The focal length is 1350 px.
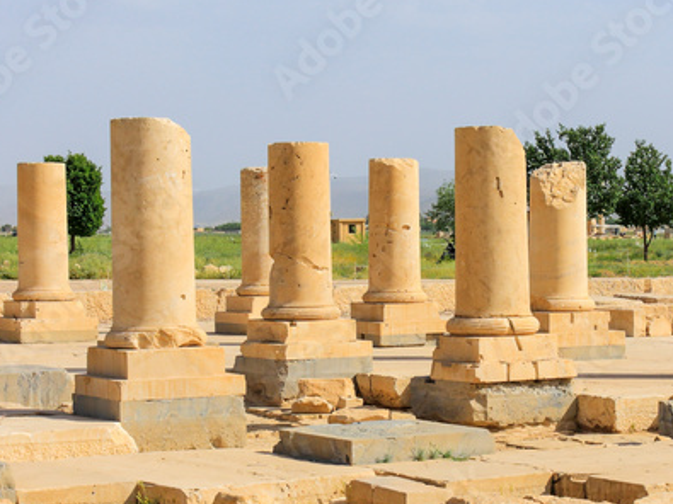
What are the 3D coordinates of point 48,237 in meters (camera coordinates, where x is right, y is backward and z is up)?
(-3.99, -19.34, 0.20)

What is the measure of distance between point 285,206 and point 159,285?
3.64 meters

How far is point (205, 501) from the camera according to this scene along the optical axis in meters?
7.73

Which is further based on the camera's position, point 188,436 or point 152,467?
point 188,436

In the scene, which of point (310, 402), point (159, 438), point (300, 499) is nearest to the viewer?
point (300, 499)

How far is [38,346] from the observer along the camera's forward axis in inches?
727

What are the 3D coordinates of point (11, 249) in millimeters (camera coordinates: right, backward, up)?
(-13984, -60084, 106)

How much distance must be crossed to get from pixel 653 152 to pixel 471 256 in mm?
39358

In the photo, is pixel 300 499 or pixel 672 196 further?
pixel 672 196

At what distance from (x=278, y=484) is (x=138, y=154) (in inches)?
155

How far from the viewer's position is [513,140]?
41.5ft

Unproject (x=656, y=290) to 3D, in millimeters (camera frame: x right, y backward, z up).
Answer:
(7194, -29800, -863)

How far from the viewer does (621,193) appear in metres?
49.8

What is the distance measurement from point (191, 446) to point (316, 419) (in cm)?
241

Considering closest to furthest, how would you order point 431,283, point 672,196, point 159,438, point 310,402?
1. point 159,438
2. point 310,402
3. point 431,283
4. point 672,196

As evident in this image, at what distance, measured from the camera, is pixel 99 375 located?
11.0 m

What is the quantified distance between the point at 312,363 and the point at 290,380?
1.00 feet

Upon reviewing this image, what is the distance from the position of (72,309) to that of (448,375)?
8732 millimetres

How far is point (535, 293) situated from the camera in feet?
53.1

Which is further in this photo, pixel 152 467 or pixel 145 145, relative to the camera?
pixel 145 145

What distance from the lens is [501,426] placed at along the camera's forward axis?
11962 millimetres

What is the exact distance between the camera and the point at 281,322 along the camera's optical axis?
14622 millimetres

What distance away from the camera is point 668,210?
50.4 metres
